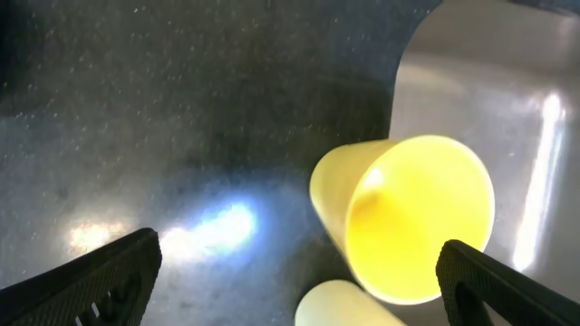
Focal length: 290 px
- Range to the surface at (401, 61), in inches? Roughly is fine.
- The surface at (401, 61) has a depth from the camera of 8 in.
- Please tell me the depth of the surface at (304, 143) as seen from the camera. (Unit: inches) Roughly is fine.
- Along the camera's viewing axis, the surface at (304, 143) is 8 in out.
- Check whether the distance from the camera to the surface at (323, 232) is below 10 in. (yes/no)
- Yes
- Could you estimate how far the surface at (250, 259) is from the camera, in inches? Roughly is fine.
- In this image, the depth of the surface at (250, 259) is roughly 8 in.
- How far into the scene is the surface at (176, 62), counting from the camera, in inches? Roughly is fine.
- In this image, the depth of the surface at (176, 62) is roughly 7 in.
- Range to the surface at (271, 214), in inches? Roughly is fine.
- The depth of the surface at (271, 214) is 8 in.
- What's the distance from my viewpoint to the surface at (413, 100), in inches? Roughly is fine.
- The distance between the lens and the surface at (413, 100) is 9 in.
